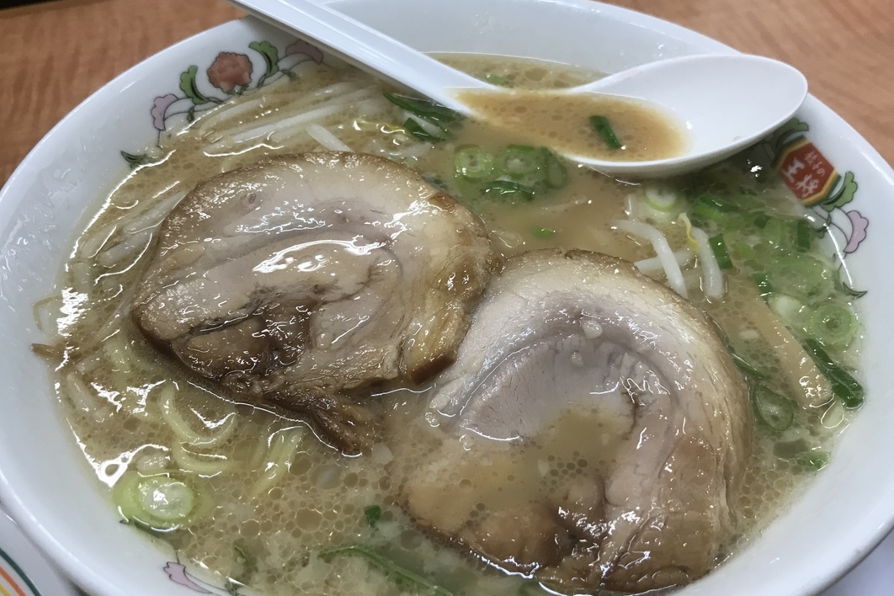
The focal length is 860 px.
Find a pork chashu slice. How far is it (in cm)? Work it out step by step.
Position in the image: (313, 283)
Endpoints: (135, 298), (489, 268)
Size in the image = √((489 − 135)² + (298 − 268)²) = 355 px
Actual size ≈ 7.0 cm
Distance from the camera = focal length × actual size / size in the image = 860 × 7.0 / 355 = 17.0 cm
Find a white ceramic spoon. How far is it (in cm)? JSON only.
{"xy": [673, 81], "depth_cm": 21.0}
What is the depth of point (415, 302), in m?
0.17
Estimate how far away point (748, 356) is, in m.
0.17
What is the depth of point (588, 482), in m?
0.15
